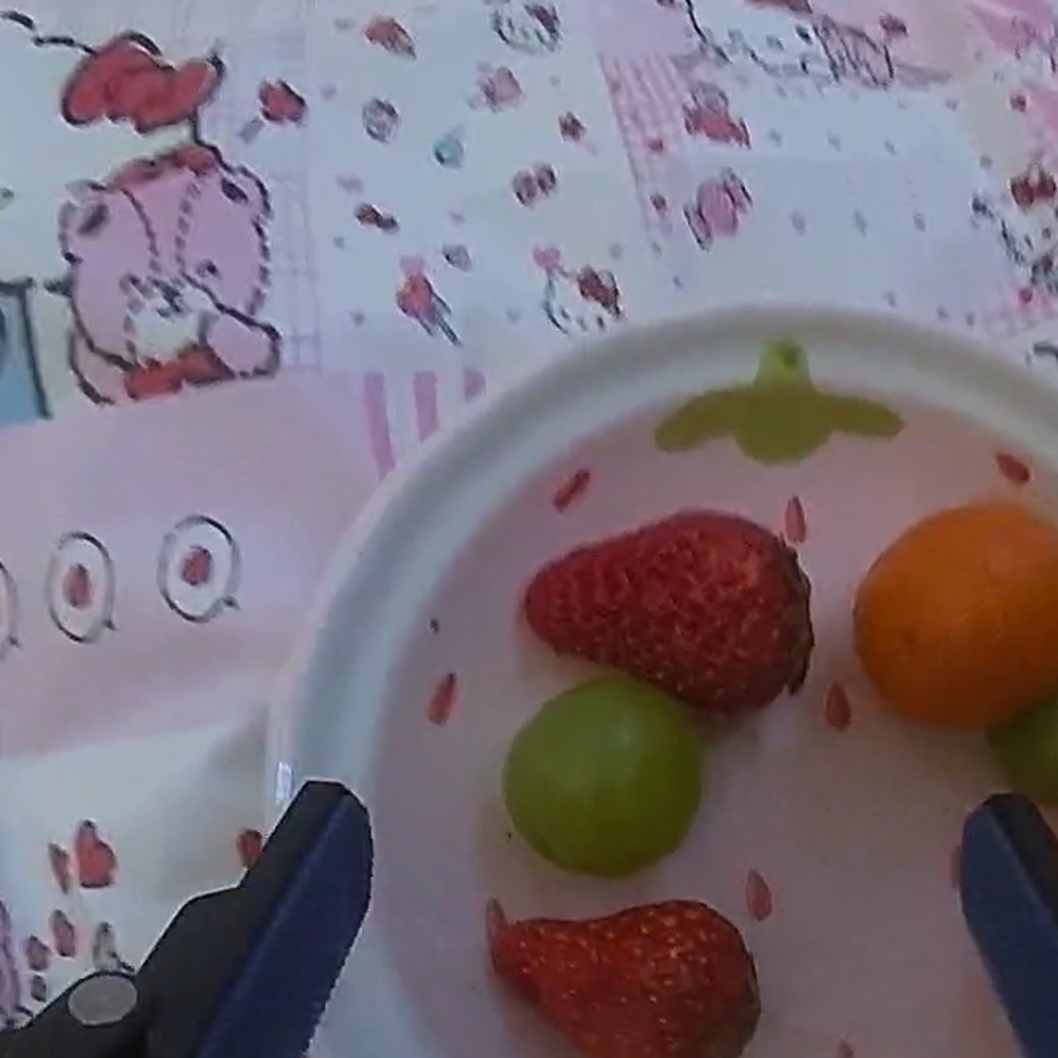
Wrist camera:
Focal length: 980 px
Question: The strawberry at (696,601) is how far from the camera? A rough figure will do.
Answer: 16 centimetres

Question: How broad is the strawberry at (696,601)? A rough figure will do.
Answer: 3 centimetres

